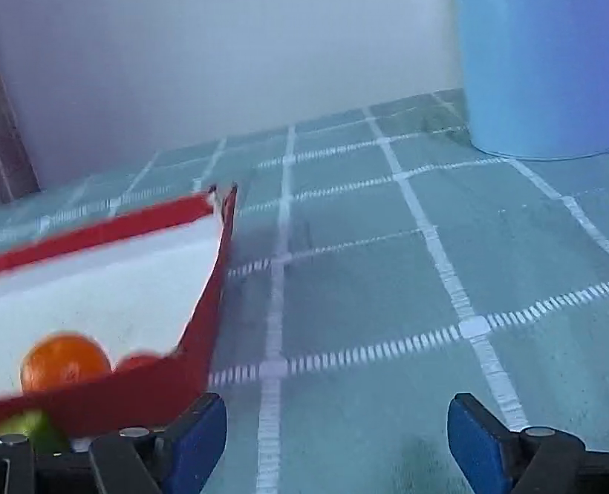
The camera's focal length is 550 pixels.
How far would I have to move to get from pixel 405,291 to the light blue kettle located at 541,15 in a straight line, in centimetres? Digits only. 24
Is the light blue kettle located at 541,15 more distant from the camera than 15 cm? Yep.
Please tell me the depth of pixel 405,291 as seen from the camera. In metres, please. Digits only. 0.27
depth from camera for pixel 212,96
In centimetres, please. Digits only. 118
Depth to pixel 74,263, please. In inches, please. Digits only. 15
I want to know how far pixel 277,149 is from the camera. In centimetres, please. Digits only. 58
